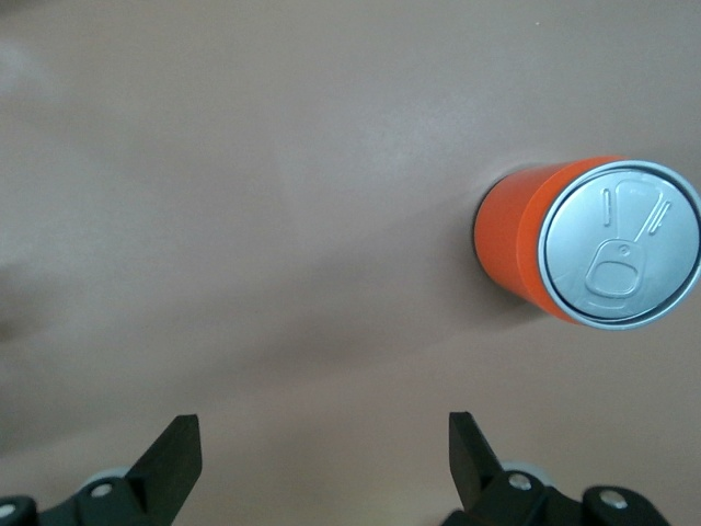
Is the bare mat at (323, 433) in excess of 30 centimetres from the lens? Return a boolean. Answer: true
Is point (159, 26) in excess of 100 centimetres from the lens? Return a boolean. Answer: false
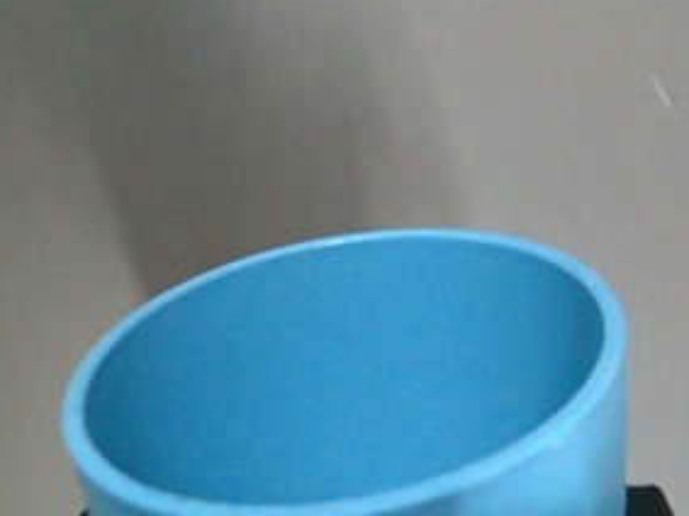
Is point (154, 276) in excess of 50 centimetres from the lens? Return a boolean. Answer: false
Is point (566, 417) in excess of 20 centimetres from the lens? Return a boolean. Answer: false
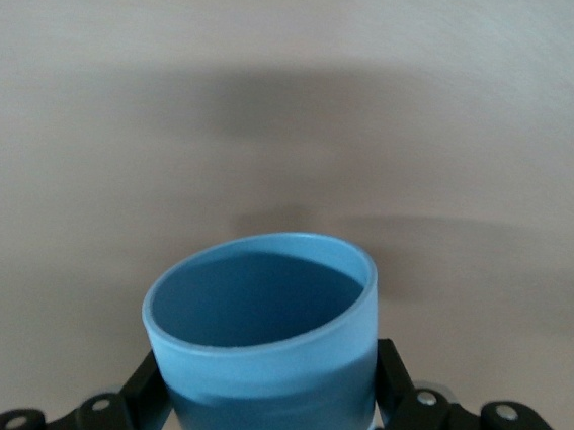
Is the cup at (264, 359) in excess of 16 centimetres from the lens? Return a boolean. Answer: false
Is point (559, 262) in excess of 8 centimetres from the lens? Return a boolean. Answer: true
